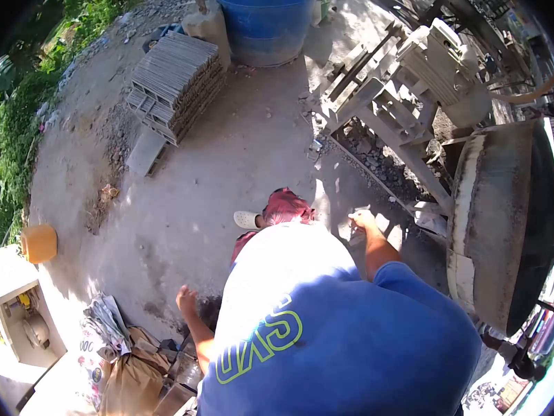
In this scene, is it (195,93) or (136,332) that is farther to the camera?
(136,332)

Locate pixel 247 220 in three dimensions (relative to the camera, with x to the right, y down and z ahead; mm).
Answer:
(-179, 72, 1272)

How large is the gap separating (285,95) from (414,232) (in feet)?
4.444

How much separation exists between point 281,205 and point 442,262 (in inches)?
60.68

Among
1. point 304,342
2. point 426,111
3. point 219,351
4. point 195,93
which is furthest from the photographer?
point 195,93

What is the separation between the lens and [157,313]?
133.6 cm

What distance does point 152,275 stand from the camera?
1307 millimetres

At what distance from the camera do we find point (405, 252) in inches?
55.75

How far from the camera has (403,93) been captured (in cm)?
134.0

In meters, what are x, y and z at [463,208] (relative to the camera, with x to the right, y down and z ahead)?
(0.907, -0.016, 0.743)

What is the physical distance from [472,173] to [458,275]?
1.765 ft

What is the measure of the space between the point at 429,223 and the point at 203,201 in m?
1.432

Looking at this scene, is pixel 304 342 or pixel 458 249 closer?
pixel 304 342

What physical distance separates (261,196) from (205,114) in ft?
2.215

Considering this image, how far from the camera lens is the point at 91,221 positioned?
1.329 metres

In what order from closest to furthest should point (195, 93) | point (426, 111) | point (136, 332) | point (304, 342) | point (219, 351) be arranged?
point (304, 342), point (219, 351), point (426, 111), point (195, 93), point (136, 332)

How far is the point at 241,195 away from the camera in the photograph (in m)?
1.324

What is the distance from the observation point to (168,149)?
124.2cm

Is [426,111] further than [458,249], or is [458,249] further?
[458,249]

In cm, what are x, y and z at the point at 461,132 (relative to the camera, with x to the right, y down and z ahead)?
(134.3, -58.2, 104.4)

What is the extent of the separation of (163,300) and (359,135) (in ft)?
6.012

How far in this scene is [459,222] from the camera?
77.0cm

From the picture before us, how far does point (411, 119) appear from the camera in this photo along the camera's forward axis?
0.660 meters
